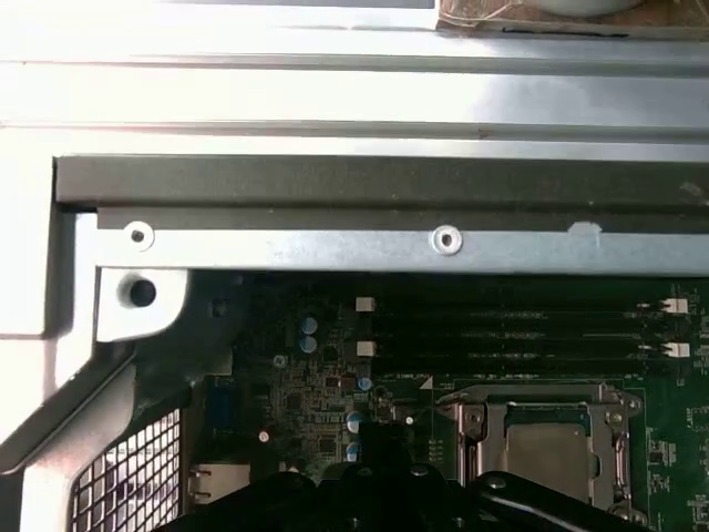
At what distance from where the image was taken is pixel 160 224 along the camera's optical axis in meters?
0.071

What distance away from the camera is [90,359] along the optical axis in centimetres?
7.3

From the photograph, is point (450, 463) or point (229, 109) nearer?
point (450, 463)

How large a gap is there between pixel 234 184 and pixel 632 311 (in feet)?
0.718

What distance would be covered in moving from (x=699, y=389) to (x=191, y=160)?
0.261 metres

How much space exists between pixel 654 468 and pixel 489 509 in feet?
0.553

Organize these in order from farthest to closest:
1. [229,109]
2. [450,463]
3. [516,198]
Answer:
1. [229,109]
2. [450,463]
3. [516,198]

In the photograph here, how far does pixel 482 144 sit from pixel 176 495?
234 millimetres

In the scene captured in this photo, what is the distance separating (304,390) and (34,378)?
0.153 metres

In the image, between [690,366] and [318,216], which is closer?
[318,216]

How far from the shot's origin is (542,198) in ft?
0.233

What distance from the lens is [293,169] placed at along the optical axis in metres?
0.072

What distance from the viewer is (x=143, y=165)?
0.071 meters

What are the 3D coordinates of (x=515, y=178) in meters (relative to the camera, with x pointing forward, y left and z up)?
(0.071, -0.027, 0.015)

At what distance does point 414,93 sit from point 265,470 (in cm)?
21.7

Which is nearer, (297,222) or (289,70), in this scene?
(297,222)

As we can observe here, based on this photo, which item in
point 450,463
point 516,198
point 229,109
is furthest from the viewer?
point 229,109

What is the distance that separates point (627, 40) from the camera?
0.255 m

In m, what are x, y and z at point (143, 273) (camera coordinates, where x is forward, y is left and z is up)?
(0.072, 0.034, 0.000)

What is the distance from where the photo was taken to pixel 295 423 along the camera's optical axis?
214 mm

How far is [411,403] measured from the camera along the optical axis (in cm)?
21.5

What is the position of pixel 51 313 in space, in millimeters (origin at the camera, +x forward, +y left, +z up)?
(71, 49, -7)

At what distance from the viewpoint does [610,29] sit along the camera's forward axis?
25.1 cm
